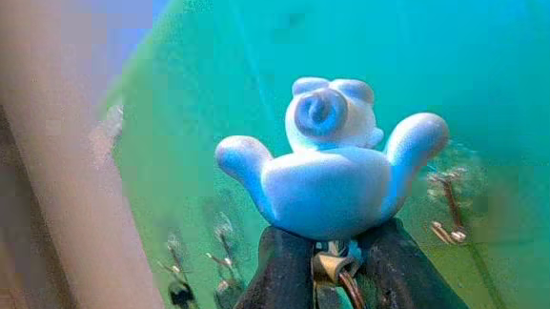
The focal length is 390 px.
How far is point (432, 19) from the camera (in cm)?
12.8
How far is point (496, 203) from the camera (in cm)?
13.0
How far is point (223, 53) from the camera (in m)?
0.224
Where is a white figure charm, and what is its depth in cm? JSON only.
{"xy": [336, 188], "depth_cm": 8.4}
